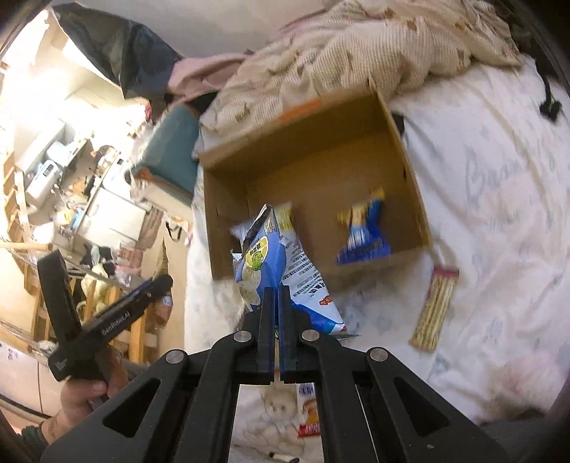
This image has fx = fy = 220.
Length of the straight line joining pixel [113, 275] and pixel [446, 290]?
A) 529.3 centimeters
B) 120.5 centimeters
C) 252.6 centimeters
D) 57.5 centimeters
C
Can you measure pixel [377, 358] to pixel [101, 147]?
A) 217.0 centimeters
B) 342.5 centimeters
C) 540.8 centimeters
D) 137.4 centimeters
B
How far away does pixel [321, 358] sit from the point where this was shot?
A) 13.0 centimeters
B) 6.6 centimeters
B
